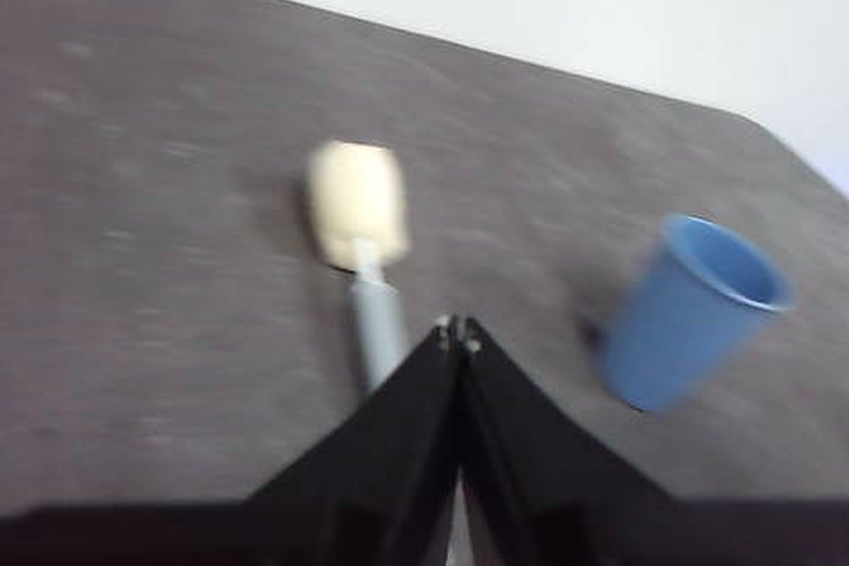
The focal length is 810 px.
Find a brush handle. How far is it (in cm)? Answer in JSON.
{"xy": [382, 337], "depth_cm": 42.7}
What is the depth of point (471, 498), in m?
0.11
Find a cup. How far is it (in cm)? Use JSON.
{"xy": [708, 289], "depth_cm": 46.2}
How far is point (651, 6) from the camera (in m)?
1.00
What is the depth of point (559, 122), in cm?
87.7
